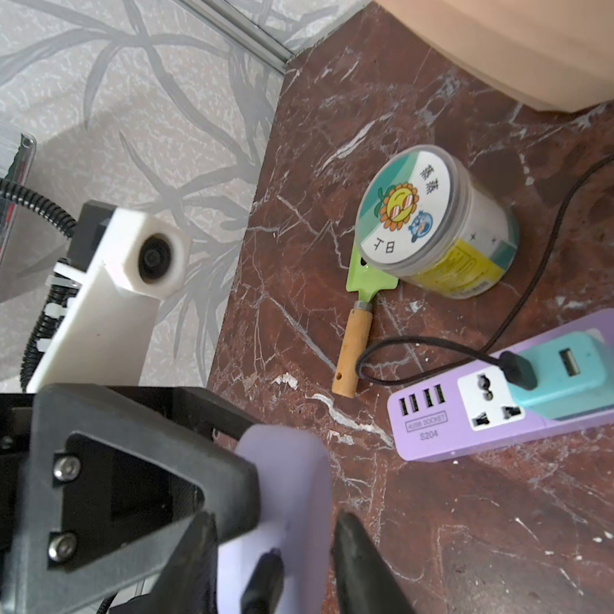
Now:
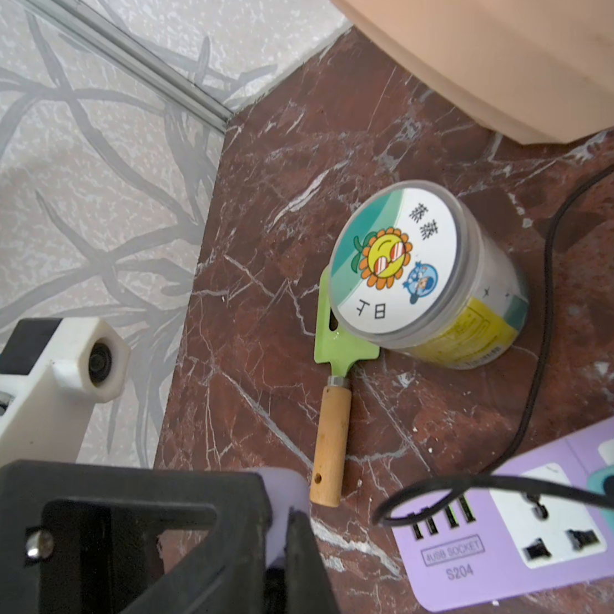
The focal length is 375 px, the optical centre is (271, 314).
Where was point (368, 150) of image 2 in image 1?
[411, 104]
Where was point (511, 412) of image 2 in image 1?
[488, 331]
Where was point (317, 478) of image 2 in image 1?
[338, 376]
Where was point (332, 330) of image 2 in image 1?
[363, 265]
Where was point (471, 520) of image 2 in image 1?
[442, 401]
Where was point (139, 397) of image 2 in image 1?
[199, 316]
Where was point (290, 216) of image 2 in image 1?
[337, 162]
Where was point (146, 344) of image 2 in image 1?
[206, 271]
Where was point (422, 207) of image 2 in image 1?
[430, 167]
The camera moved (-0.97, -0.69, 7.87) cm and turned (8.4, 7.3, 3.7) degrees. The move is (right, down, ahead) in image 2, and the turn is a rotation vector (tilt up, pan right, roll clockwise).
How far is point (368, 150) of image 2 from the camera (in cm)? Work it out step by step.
In image 1: (411, 104)
Lens distortion: small, but non-square pixels can throw off triangulation
Depth ~ 35.3 cm
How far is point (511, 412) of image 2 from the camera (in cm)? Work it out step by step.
In image 1: (488, 331)
Lens distortion: small, but non-square pixels can throw off triangulation
Depth ~ 21.4 cm
